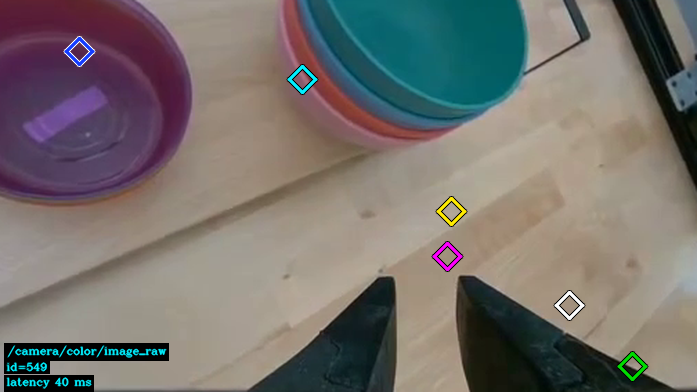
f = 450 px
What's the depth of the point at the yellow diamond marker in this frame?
around 0.436 m
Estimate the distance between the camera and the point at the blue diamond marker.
around 0.265 m
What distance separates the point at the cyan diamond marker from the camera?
around 0.272 m
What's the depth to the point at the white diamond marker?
around 0.476 m
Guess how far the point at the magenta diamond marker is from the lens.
around 0.422 m
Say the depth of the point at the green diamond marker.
around 0.499 m
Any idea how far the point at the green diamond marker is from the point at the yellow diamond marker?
around 0.314 m
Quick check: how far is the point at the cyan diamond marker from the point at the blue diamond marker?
around 0.122 m
